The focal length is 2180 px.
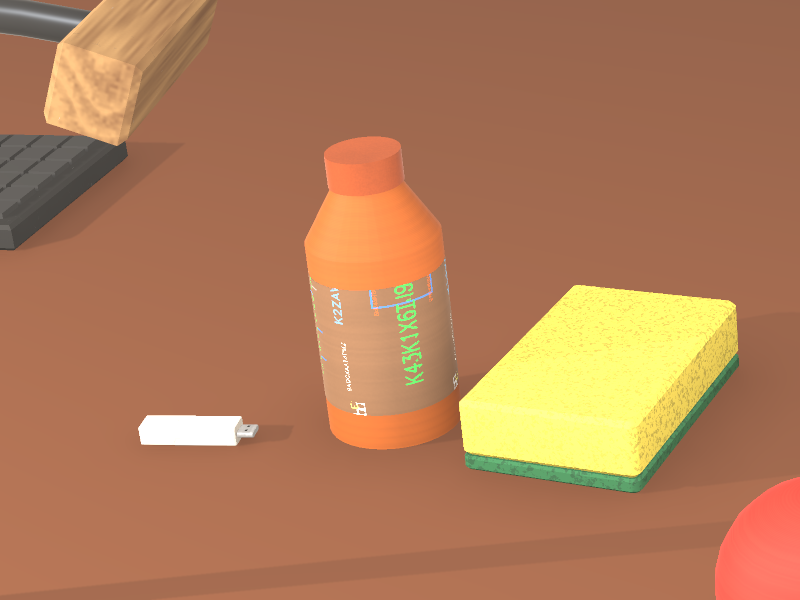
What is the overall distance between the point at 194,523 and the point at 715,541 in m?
0.20

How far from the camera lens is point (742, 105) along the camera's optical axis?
117.9cm

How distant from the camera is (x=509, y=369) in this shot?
84.8 centimetres

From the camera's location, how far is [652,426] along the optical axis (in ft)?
2.66

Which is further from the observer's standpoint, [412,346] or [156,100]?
[412,346]

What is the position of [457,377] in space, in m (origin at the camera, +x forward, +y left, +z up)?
(0.875, -0.023, -0.031)

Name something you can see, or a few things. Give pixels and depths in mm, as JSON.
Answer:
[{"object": "sponge", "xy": [601, 388], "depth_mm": 825}, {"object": "plug", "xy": [194, 430], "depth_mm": 881}]

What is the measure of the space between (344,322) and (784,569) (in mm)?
250

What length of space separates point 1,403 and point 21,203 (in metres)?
0.21

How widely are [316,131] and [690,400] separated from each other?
427mm

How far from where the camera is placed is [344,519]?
32.10 inches

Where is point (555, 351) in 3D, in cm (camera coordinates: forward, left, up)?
(85.9, -6.1, -2.0)

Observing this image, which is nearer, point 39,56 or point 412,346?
point 412,346

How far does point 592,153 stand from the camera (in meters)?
1.14

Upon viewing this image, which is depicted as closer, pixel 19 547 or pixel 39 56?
pixel 19 547

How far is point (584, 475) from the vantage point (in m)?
0.81

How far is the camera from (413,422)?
0.86 m

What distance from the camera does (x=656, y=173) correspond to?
110.2 centimetres
